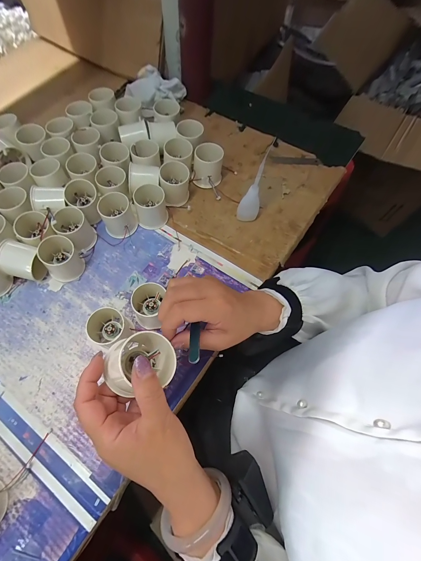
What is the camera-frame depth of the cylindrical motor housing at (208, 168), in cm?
43.3
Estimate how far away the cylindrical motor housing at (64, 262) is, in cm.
37.4
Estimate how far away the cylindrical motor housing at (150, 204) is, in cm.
40.3
